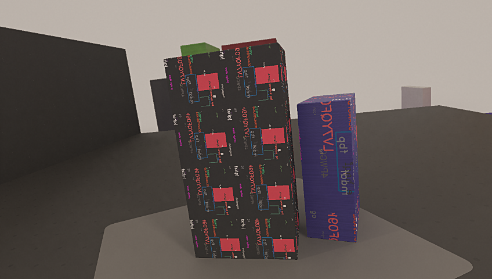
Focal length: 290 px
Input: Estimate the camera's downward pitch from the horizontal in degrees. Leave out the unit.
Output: 11
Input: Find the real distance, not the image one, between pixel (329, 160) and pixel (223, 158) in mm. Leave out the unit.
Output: 111
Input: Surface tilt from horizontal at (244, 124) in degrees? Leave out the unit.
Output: 90
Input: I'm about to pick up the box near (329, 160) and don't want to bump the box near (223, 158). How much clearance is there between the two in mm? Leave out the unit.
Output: 10
